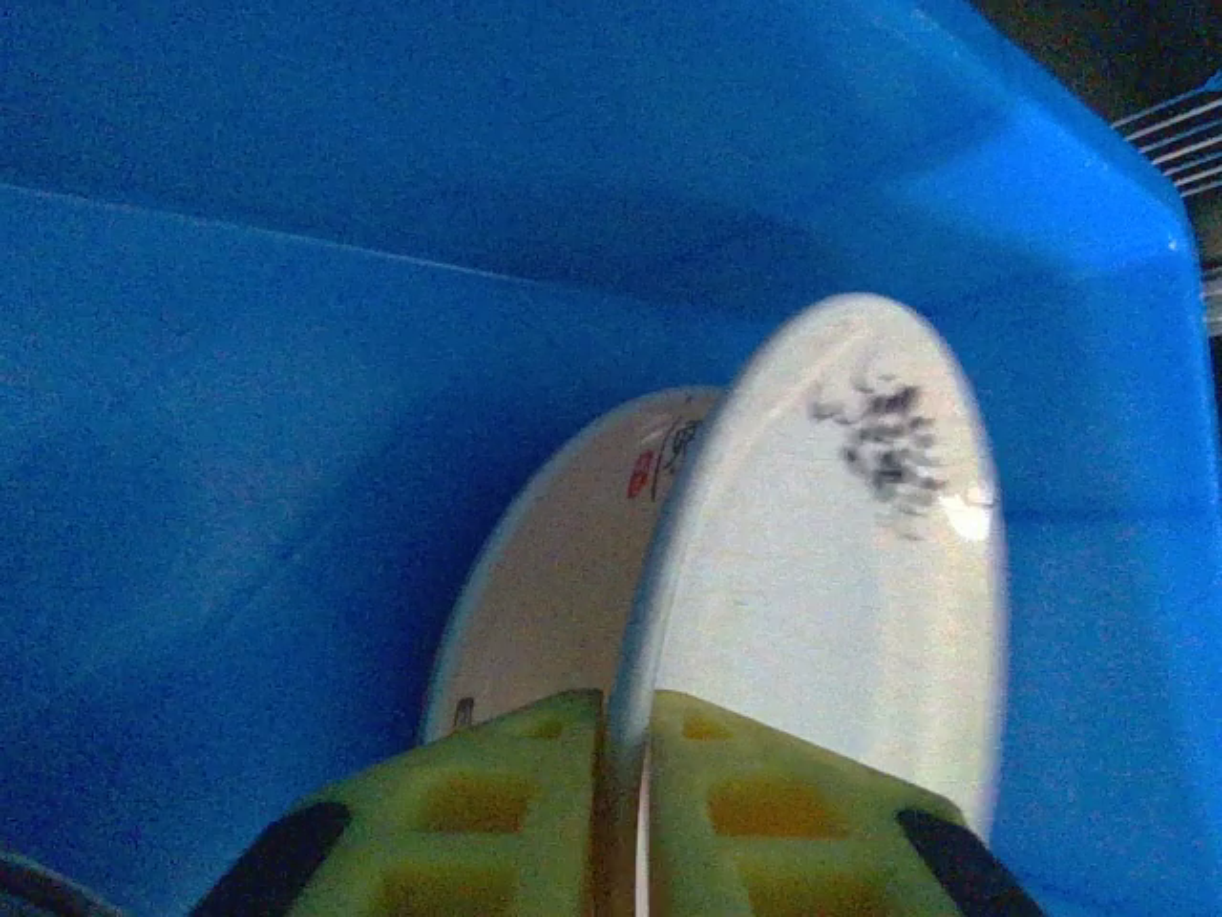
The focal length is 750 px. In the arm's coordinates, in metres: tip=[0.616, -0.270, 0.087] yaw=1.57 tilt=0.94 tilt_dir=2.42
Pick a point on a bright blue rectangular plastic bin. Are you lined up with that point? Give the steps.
Bright blue rectangular plastic bin: at (287, 287)
Going straight down, the gripper lands at: (476, 699)
Offset right in the picture ≈ -0.029 m
Offset up in the picture ≈ 0.068 m
Picture right, in the arm's axes = (cos(yaw), sin(yaw)) = (cos(1.57), sin(1.57)) = (0.001, 1.000)
Picture up, in the arm's axes = (-sin(yaw), cos(yaw)) = (-1.000, 0.001)
Move = offset right × picture right + offset up × picture up = -0.029 × (0.001, 1.000) + 0.068 × (-1.000, 0.001) = (-0.068, -0.029) m
Goal = tip + move = (0.616, -0.270) + (-0.068, -0.029) = (0.548, -0.299) m
Distance to move = √((-0.068)² + (-0.029)²) = 0.074 m
Lined up (within 0.02 m)? 0.074 ≥ 0.02, so no
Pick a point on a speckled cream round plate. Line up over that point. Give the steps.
Speckled cream round plate: at (821, 575)
Going straight down, the gripper lands at: (476, 699)
Offset right in the picture ≈ 0.060 m
Offset up in the picture ≈ 0.020 m
Picture right, in the arm's axes = (cos(yaw), sin(yaw)) = (cos(1.57), sin(1.57)) = (0.001, 1.000)
Picture up, in the arm's axes = (-sin(yaw), cos(yaw)) = (-1.000, 0.001)
Move = offset right × picture right + offset up × picture up = 0.060 × (0.001, 1.000) + 0.020 × (-1.000, 0.001) = (-0.020, 0.060) m
Goal = tip + move = (0.616, -0.270) + (-0.020, 0.060) = (0.596, -0.210) m
Distance to move = √((-0.020)² + 0.060²) = 0.063 m
Lined up already (within 0.02 m)? 0.063 ≥ 0.02, so no
